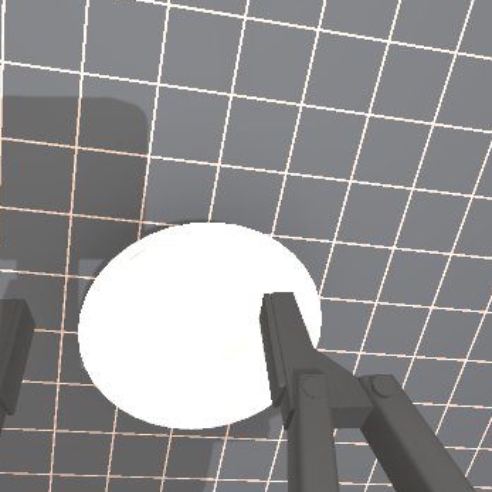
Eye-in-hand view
<question>How far ahead of the fingertips, along the approach axis, is the bowl @ [189, 323]?</question>
<answer>1.6 cm</answer>
<question>How far ahead of the fingertips, along the approach axis, is the spot at pixel [202, 21]?</question>
<answer>5.9 cm</answer>
<question>lateral offset of the bowl @ [189, 323] from the end effector's fingertips.</question>
<answer>Right 1.2 cm</answer>
<question>Does the end effector have to travel left to line up with the spot at pixel [202, 21]? Return a boolean.</question>
<answer>False</answer>
